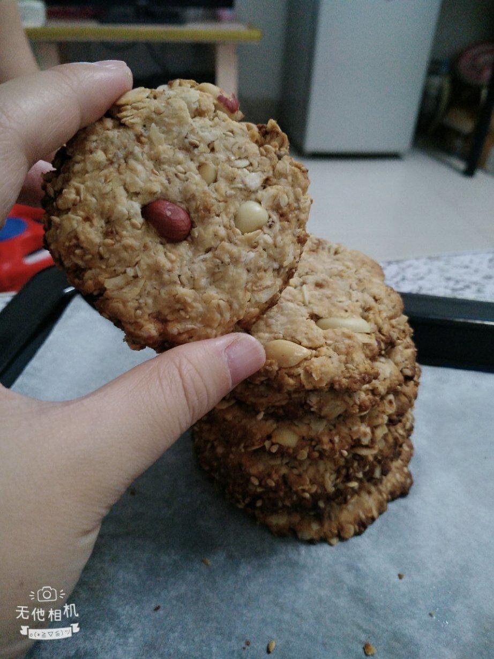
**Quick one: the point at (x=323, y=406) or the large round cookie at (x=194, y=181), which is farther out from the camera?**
the point at (x=323, y=406)

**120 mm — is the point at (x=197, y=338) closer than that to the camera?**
no

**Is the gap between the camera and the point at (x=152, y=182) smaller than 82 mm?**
no

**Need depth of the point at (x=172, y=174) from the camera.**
192 mm

